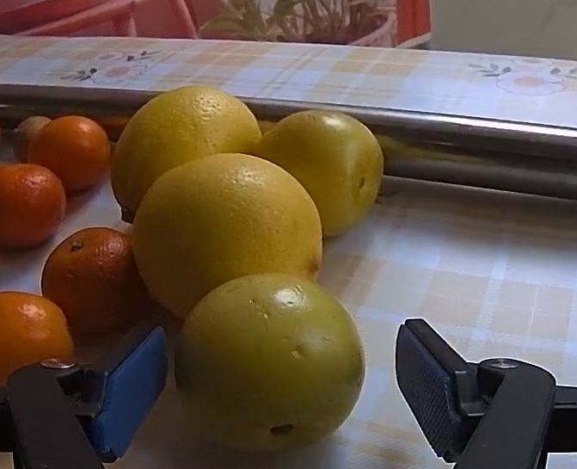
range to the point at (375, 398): 17.9 cm.
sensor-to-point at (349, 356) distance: 13.5 cm.
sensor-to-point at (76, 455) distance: 7.3 cm.
